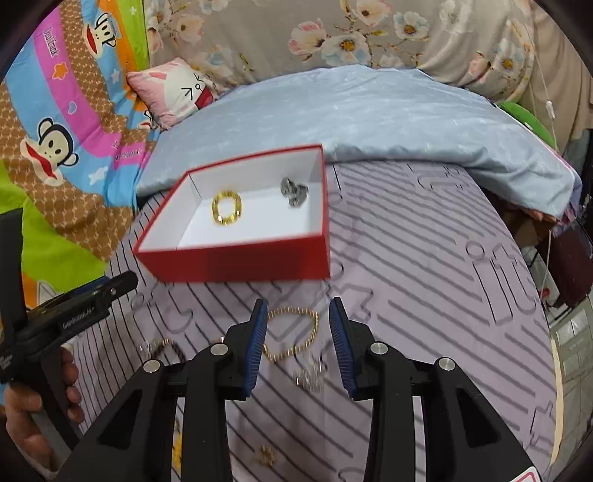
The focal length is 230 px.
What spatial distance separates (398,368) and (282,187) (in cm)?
31.8

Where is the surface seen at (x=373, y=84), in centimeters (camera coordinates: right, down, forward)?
(27.5, -60.1, 64.5)

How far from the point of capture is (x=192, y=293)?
254mm

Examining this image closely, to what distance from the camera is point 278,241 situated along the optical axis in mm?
190

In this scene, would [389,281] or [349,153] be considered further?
[349,153]

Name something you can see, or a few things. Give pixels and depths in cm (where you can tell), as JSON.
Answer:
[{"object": "light blue quilt", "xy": [371, 119], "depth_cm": 41.8}, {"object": "gold bead bracelet", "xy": [293, 334]}, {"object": "yellow bead bracelet", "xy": [227, 206]}, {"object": "silver charm", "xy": [310, 375], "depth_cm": 17.7}]

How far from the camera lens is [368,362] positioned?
0.07 m

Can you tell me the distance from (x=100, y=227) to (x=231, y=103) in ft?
2.17

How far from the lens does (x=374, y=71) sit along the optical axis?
0.75 meters

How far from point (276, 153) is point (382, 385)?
0.32 metres

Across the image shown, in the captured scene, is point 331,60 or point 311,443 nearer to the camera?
point 311,443

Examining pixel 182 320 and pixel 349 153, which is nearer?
pixel 182 320

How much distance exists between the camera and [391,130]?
1.225 feet

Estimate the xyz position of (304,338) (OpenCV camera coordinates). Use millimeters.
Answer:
(6, 81, 199)

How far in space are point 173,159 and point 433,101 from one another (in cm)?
75.5

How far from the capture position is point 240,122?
0.54 metres

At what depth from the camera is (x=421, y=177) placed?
1.034 ft

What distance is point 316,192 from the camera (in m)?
0.33
